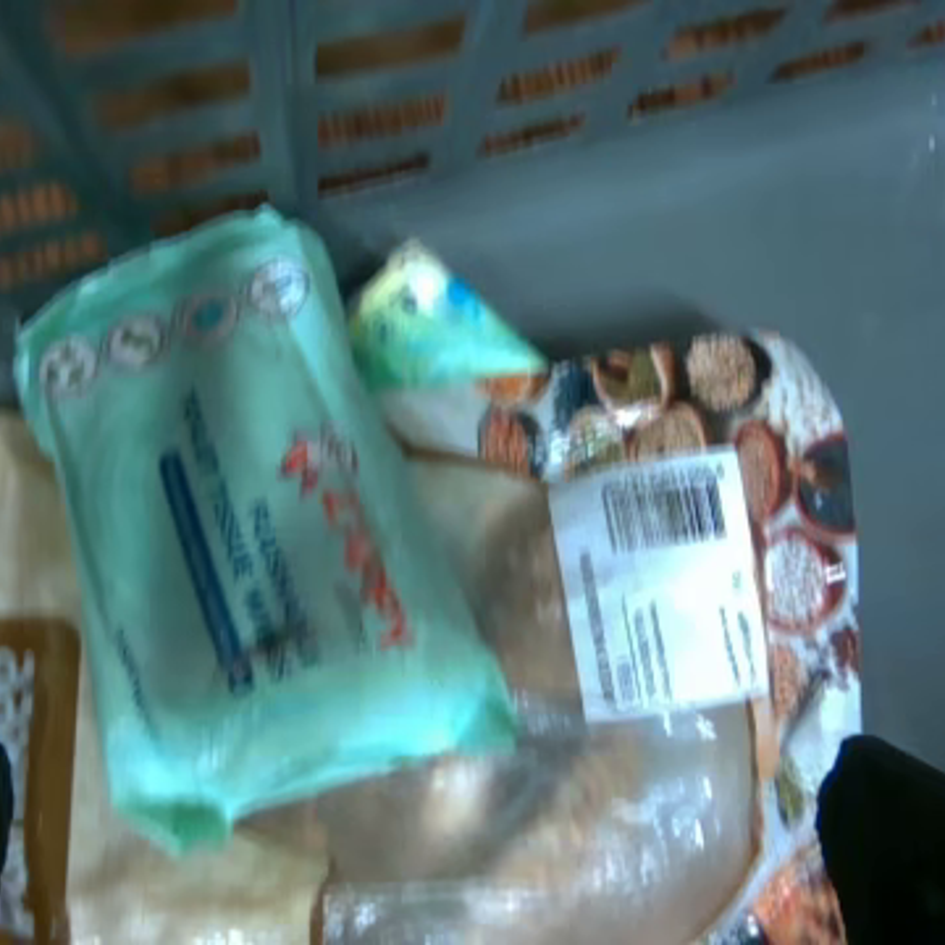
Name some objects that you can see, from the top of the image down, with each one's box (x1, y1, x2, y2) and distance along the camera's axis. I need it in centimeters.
green wet tissue pack: [13, 207, 517, 850]; 15.1 cm
small green yellow packet: [349, 242, 549, 391]; 18.2 cm
clear plastic food package: [268, 333, 861, 945]; 16.9 cm

